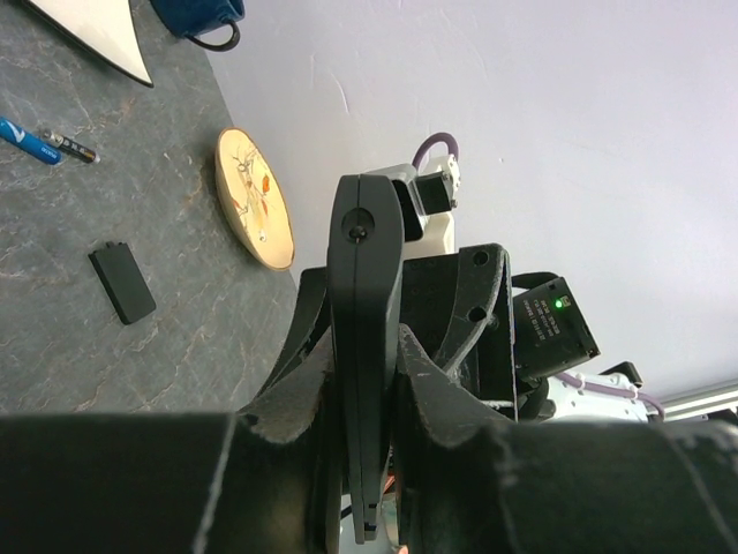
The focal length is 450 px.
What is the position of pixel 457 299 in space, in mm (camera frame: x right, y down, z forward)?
(38, 10, 214)

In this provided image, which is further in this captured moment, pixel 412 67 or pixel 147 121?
pixel 412 67

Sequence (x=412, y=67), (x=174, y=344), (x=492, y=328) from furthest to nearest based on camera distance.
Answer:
(x=412, y=67), (x=174, y=344), (x=492, y=328)

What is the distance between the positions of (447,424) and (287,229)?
636 millimetres

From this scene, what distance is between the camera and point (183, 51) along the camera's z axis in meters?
0.569

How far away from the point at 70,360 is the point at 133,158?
0.660 feet

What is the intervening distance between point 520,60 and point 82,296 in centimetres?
64.0

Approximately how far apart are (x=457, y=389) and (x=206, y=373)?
360mm

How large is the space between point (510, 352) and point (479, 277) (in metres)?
0.039

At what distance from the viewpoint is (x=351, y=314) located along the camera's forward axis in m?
0.077

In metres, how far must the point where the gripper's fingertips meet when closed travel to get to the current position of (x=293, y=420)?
0.074

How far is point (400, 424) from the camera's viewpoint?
9.4 centimetres

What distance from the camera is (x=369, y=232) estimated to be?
0.081 metres

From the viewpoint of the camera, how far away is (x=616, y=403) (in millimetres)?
441

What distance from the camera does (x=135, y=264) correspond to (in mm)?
348

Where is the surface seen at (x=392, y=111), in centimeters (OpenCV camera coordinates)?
(2.5, -25.5, 69.0)

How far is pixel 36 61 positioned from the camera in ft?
1.039

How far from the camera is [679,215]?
27.70 inches

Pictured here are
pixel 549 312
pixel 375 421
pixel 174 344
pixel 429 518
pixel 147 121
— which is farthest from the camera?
pixel 147 121

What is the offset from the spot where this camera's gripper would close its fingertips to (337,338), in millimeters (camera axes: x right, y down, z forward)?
(-5, -9, -68)

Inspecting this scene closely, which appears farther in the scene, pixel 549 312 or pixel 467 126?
pixel 467 126

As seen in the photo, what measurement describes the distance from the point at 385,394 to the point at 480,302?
0.407ft

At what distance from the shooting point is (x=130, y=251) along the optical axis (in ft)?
1.165

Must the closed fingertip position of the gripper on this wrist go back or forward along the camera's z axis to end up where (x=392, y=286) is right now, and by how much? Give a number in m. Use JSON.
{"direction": "back", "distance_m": 0.073}

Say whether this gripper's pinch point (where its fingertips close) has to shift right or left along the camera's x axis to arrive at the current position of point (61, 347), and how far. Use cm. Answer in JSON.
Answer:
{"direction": "left", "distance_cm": 18.5}

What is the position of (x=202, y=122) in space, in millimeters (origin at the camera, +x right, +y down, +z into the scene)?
(-217, -194, 561)

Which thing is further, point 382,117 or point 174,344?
point 382,117
